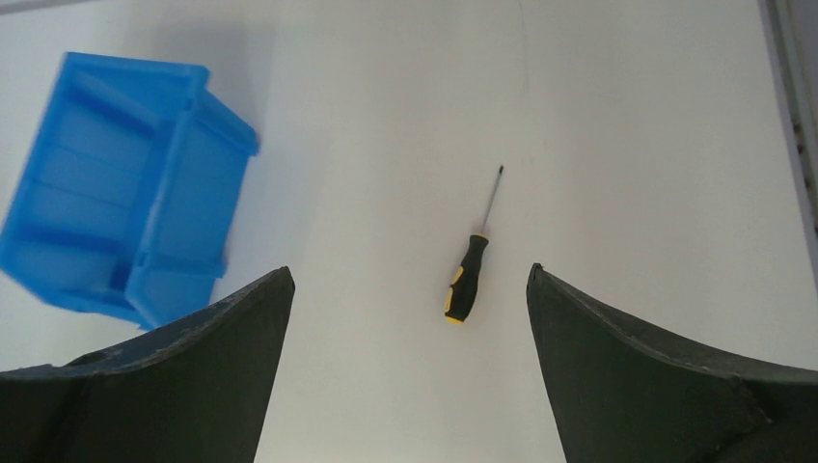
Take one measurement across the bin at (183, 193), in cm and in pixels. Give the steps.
Actual size: about 24.7 cm
Opposite edges: (94, 313), (164, 62)
Size in the image = sqrt((164 - 94)^2 + (313 - 62)^2) = 261 px
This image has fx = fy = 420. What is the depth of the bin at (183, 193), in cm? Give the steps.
Depth = focal length * actual size / size in the image = 420 * 24.7 / 261 = 39.7 cm
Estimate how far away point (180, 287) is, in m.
0.379
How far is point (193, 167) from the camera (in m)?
0.372
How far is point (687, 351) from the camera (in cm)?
7.7
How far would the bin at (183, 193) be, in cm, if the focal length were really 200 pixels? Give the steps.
Depth = focal length * actual size / size in the image = 200 * 24.7 / 261 = 18.9 cm
